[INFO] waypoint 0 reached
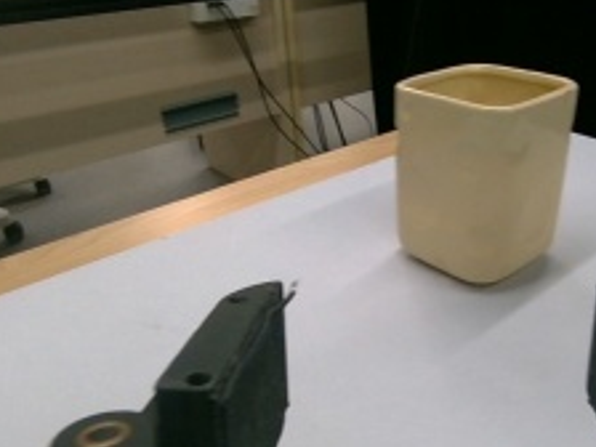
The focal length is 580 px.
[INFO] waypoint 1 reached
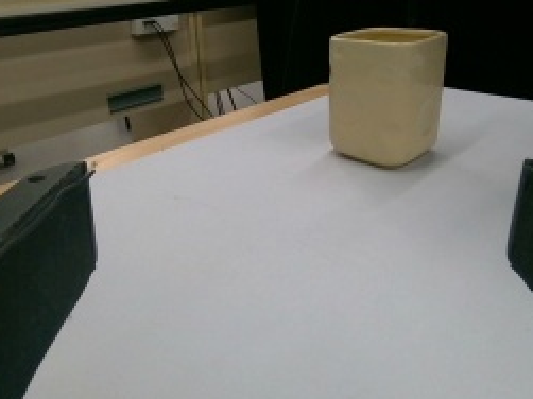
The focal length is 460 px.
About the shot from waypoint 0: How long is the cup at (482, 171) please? 138 mm
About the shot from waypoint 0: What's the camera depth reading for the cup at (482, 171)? 302 mm
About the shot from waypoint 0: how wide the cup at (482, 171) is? 97 mm
